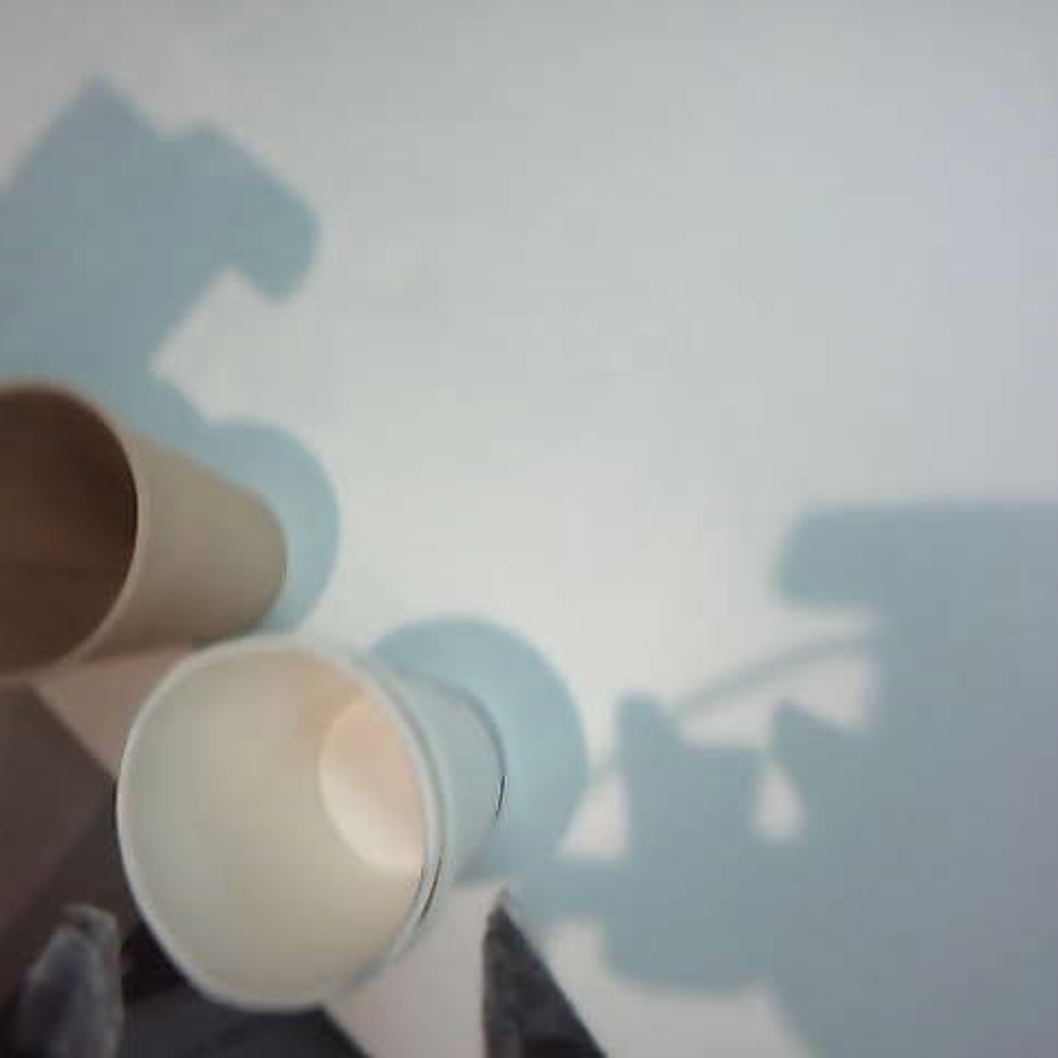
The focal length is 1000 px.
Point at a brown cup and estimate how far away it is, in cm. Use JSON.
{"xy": [60, 541], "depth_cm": 30.7}
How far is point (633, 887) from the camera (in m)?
0.28
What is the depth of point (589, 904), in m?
0.28
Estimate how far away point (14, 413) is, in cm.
26.5
